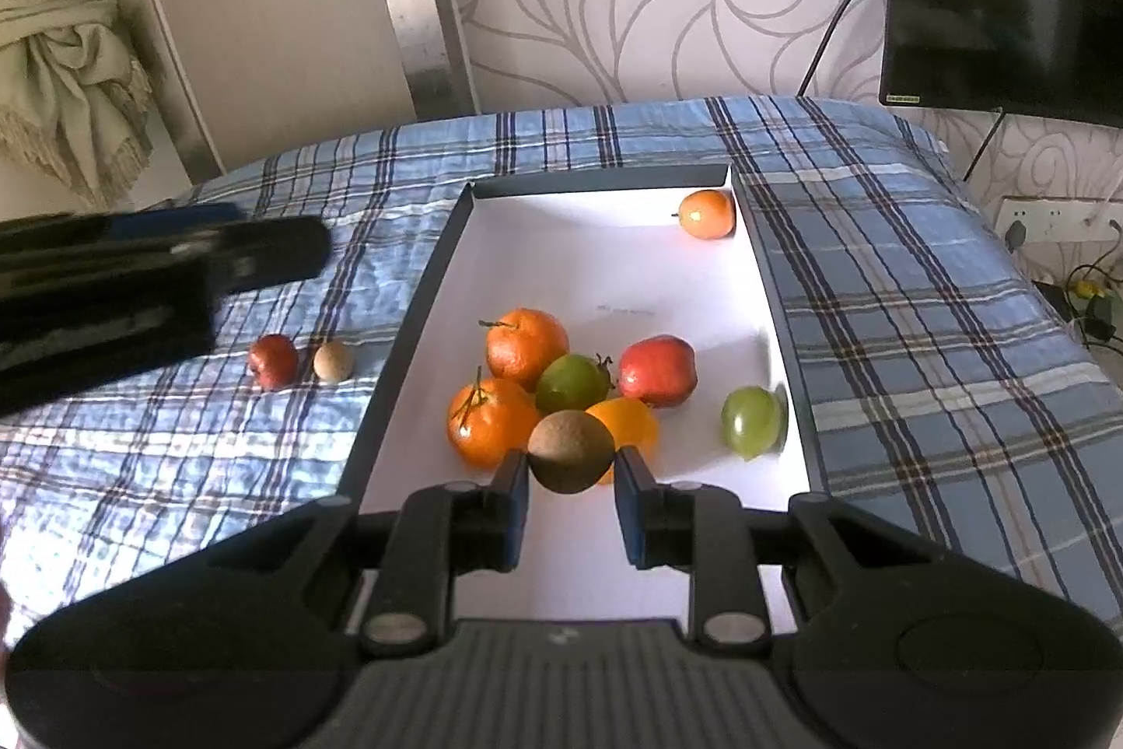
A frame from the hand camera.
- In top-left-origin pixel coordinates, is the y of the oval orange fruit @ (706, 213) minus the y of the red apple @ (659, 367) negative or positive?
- Negative
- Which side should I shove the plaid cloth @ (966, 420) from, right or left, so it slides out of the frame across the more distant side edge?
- Right
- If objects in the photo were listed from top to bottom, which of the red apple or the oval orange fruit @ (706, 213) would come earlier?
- The oval orange fruit
